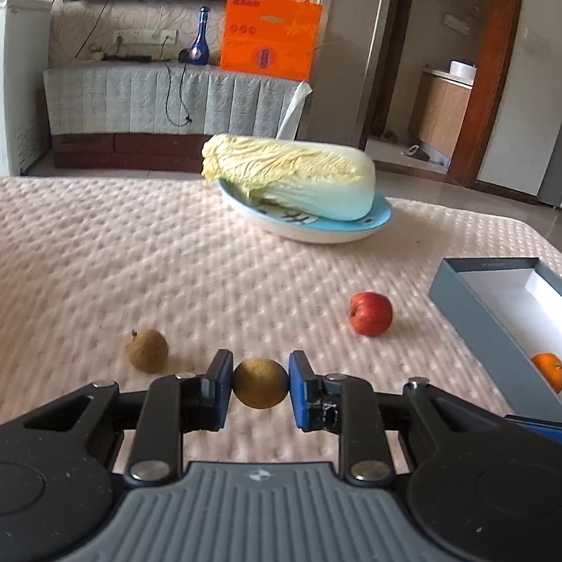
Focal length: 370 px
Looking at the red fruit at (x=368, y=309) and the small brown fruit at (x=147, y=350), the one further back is the red fruit.
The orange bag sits 138 cm from the camera.
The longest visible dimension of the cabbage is 19 cm.
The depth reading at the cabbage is 38 cm.
